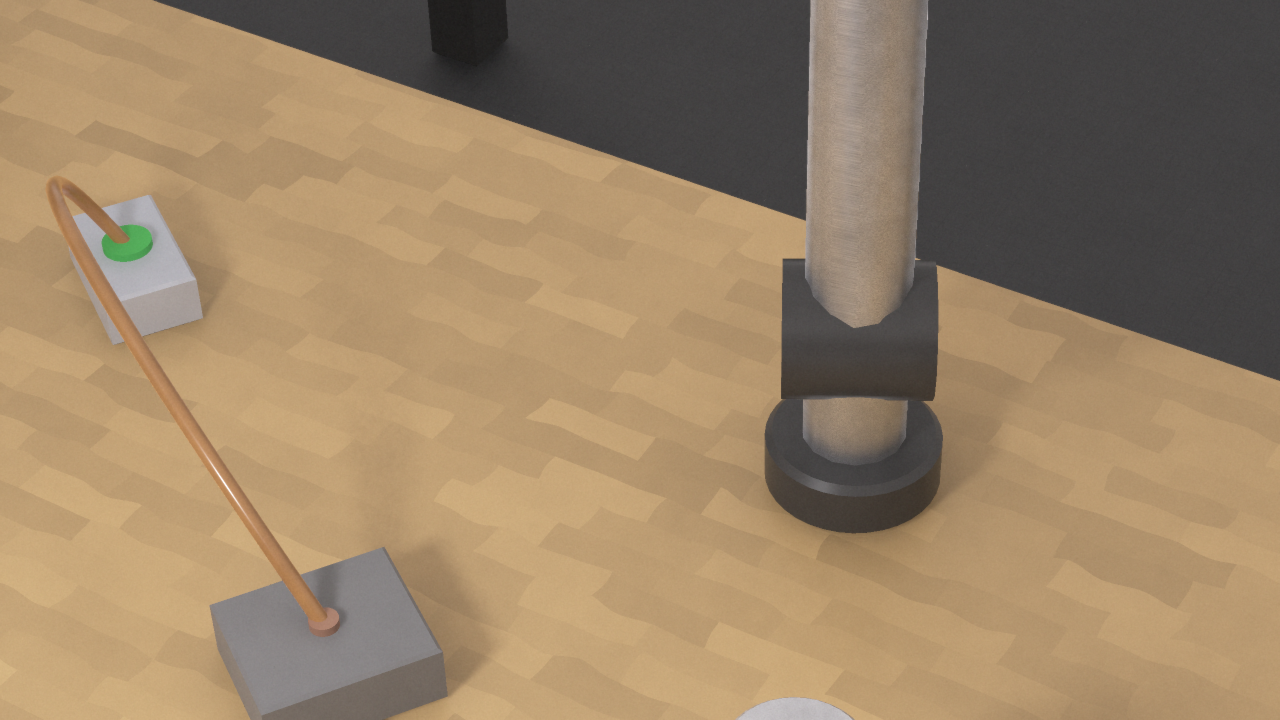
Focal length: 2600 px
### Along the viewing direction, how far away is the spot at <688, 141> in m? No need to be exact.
3.0 meters

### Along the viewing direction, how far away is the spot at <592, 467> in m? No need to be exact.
1.4 meters

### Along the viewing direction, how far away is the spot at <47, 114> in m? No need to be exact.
1.7 meters

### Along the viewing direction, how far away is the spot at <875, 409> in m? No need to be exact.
1.4 meters

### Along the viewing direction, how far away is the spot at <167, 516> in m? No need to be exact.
1.4 meters

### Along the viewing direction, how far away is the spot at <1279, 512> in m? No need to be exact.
1.4 meters

